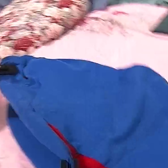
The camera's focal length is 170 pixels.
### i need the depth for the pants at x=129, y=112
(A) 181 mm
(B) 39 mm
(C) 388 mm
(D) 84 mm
(A)

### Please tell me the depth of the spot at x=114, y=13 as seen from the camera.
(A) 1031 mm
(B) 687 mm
(B)

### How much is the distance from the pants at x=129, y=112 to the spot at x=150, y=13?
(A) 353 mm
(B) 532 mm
(B)

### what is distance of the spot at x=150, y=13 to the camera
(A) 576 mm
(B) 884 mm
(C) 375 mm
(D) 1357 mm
(A)

